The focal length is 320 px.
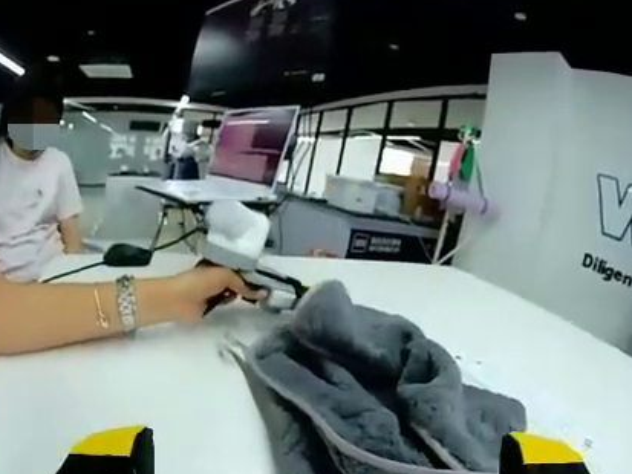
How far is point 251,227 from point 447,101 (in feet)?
13.516

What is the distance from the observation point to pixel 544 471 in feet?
0.184

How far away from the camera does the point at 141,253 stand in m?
0.555

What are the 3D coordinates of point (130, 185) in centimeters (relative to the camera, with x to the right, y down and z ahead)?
(-197.8, -62.3, 306.7)

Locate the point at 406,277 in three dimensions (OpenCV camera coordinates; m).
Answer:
(0.231, 0.100, 0.803)

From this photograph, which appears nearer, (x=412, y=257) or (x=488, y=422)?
(x=488, y=422)

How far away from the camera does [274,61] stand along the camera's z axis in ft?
2.429

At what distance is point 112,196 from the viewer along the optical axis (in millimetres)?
3013

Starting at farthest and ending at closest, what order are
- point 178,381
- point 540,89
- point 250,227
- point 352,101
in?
1. point 352,101
2. point 540,89
3. point 250,227
4. point 178,381

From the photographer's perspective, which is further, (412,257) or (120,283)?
(412,257)

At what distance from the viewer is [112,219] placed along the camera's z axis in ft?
10.111

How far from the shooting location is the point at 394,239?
8.351ft

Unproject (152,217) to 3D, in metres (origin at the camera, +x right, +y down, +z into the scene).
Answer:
(-1.812, -0.268, 3.288)

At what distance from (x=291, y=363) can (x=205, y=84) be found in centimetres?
95.3

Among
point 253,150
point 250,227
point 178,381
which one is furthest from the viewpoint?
point 253,150

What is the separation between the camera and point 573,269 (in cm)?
189.3

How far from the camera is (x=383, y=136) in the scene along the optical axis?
4720 millimetres

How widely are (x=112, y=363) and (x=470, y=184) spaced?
8.362 feet

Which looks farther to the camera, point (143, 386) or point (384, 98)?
point (384, 98)

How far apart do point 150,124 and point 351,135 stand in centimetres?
380.4

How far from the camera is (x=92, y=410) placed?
0.188 metres

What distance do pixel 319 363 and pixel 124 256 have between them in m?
0.445

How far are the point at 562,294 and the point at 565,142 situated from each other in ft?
3.962
